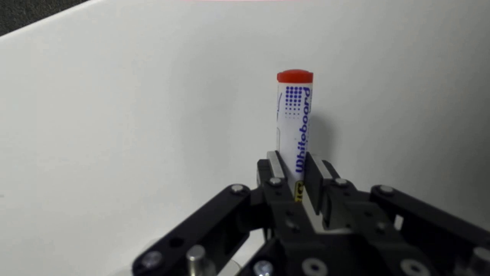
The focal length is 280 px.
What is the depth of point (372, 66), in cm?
20.1
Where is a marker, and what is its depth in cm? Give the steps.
Position in the image: (295, 85)
Opposite edges: (276, 135), (308, 135)
Apparent span = 308 - 276 = 32 px
Physical span ≈ 1.8 cm
Distance = focal length × physical span / apparent span = 280 × 1.8 / 32 = 15.8 cm
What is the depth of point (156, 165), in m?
0.218
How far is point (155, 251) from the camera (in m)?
0.088
